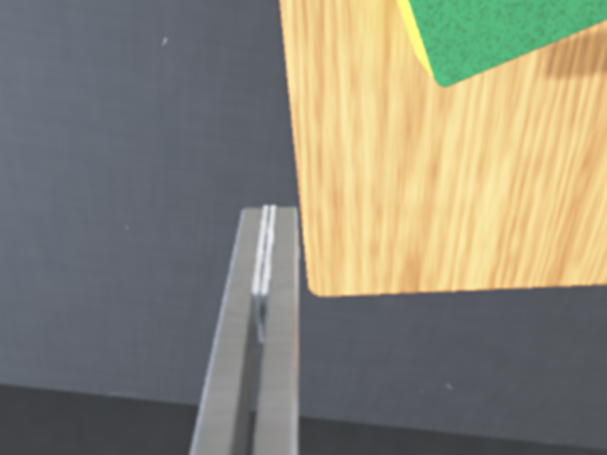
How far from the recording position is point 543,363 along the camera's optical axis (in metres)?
0.281

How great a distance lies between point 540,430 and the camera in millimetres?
325

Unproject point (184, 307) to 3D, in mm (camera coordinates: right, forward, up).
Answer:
(-67, 257, -44)

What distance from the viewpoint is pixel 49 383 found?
0.303m

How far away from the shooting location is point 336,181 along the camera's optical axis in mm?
204

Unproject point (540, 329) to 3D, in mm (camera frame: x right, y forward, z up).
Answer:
(136, 263, -57)

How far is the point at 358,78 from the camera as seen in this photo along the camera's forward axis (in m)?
0.175

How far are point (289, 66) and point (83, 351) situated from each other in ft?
0.717

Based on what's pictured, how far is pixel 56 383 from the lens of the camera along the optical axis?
303 millimetres

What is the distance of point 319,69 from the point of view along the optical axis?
0.173 meters

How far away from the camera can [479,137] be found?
7.45 inches

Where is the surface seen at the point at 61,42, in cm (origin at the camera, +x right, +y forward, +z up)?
(-9.4, 16.9, 7.2)

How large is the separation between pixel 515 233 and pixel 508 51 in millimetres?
111

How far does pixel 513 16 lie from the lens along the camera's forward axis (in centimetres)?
12.7
